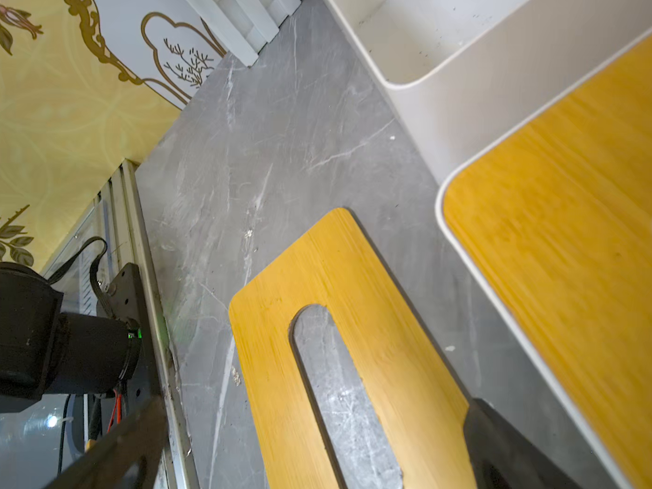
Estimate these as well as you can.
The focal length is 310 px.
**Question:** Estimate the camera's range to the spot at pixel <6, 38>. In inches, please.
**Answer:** around 13.4 inches

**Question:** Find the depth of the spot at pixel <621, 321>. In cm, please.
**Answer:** around 7.5 centimeters

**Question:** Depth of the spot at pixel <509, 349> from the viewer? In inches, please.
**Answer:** around 6.2 inches

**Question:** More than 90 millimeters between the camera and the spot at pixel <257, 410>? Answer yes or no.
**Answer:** yes

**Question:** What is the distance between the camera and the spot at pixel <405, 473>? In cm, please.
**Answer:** around 16.0 centimeters

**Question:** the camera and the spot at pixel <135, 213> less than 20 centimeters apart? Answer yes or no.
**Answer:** no

